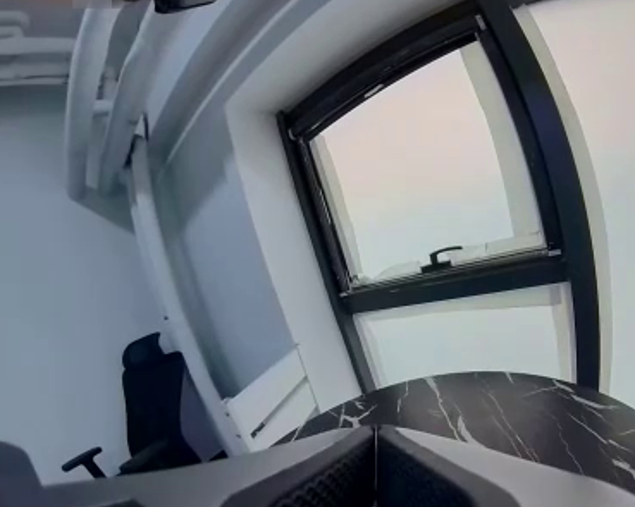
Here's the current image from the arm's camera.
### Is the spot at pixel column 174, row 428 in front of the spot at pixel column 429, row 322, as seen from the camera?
no

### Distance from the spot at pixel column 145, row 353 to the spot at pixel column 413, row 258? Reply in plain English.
Close to 151.0 cm.

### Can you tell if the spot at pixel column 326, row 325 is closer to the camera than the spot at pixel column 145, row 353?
yes

